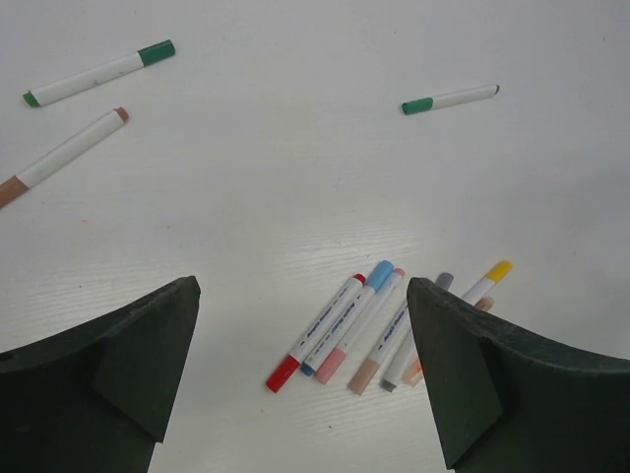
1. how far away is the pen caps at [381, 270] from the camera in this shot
34.9 centimetres.
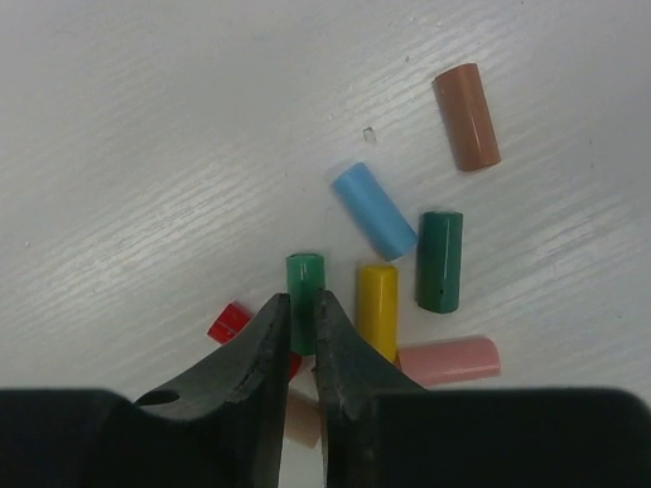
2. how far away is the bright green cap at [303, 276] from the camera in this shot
15.5 centimetres.
